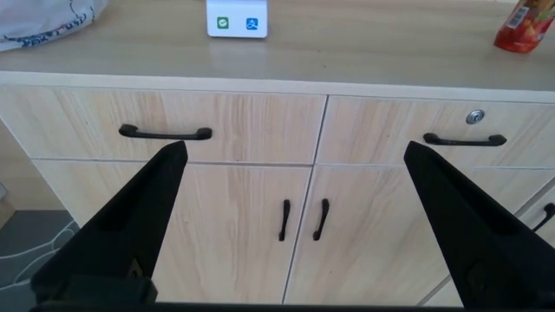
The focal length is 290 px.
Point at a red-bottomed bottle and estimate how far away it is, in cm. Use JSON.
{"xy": [525, 31], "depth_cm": 48.7}
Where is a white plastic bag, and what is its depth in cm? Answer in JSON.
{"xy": [43, 21], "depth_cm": 40.4}
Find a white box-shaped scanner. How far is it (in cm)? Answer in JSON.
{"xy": [238, 17], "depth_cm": 44.4}
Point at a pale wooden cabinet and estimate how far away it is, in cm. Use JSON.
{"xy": [251, 113], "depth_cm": 40.6}
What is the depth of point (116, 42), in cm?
42.9
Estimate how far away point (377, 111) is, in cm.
41.0
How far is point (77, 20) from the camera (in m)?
0.434
